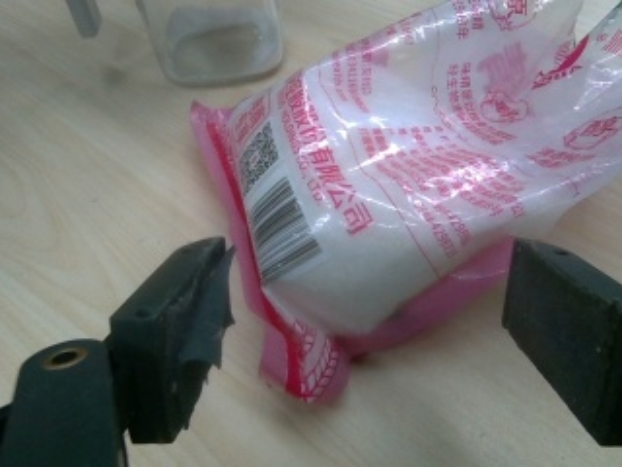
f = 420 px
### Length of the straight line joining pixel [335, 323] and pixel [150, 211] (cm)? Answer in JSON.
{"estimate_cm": 11.1}

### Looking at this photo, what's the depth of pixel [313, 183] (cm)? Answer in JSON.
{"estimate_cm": 12.6}

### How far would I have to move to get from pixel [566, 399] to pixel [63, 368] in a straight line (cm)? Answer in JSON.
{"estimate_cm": 8.4}

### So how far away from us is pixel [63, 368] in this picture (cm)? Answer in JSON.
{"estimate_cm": 6.2}

